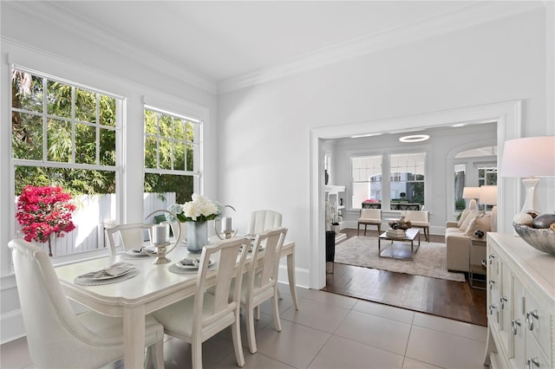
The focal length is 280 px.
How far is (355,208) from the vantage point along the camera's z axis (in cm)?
934

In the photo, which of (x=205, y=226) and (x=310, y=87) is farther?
(x=310, y=87)

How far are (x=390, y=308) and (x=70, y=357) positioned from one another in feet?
9.51

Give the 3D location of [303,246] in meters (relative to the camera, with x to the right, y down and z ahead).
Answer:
(0.36, 0.88, 3.91)

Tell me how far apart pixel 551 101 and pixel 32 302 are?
13.6ft

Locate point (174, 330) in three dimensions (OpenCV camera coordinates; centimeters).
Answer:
(-67, 95, 180)

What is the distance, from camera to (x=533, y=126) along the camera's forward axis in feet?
8.70

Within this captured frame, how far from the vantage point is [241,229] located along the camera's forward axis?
14.9 ft

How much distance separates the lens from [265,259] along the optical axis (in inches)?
94.3

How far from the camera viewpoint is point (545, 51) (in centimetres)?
262

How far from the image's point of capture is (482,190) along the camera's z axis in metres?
5.29

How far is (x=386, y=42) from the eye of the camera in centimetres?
335

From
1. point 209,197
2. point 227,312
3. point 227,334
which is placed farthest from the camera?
point 209,197

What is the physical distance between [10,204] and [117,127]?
1355 mm

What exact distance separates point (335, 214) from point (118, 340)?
697 centimetres

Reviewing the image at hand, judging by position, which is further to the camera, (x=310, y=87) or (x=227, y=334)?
(x=310, y=87)

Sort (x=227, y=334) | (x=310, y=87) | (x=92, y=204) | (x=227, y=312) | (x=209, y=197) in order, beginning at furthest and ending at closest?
(x=209, y=197), (x=310, y=87), (x=92, y=204), (x=227, y=334), (x=227, y=312)

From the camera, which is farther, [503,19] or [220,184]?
[220,184]

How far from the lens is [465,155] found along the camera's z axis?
777 cm

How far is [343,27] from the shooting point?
3.19m

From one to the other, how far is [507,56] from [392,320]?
2.90 m

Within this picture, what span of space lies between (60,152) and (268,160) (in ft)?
8.33

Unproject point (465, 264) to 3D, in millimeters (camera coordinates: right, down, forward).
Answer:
(2811, 1201, 4133)
